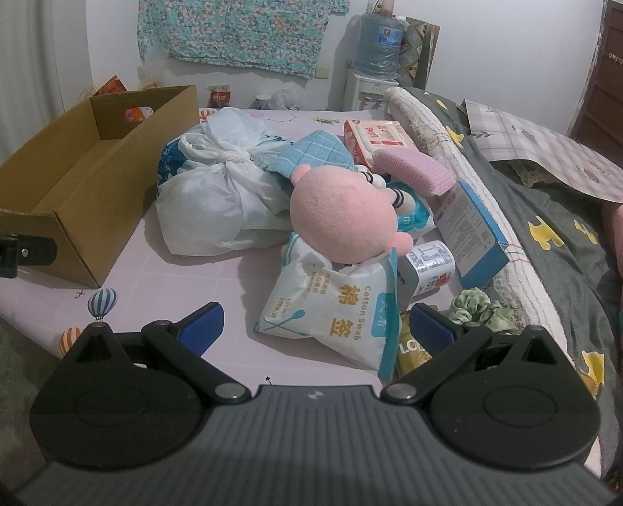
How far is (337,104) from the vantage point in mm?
1821

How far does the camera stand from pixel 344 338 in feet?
0.773

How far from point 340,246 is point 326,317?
60mm

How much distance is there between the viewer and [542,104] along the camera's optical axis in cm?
166.7

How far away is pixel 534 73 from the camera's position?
4.915 feet

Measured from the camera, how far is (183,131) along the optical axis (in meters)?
0.450

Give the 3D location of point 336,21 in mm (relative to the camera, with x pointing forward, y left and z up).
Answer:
(1426, -121, 1327)

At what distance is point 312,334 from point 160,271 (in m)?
0.202

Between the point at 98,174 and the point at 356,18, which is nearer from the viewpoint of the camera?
the point at 98,174

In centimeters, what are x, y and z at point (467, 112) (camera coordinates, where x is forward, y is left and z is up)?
(59.6, -36.8, 30.7)

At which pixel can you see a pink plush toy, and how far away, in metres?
[342, 217], 0.240 metres

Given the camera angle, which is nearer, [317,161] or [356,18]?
[317,161]

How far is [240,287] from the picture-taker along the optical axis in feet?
1.014

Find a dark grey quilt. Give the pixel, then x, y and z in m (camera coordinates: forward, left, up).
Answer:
[544,217], at (0.403, -0.405, 0.038)

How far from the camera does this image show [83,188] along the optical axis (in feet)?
0.763

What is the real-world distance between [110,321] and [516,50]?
249.0cm

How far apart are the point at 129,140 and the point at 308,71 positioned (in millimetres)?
1646

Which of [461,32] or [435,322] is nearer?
[435,322]

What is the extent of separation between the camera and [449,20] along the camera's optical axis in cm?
131.9
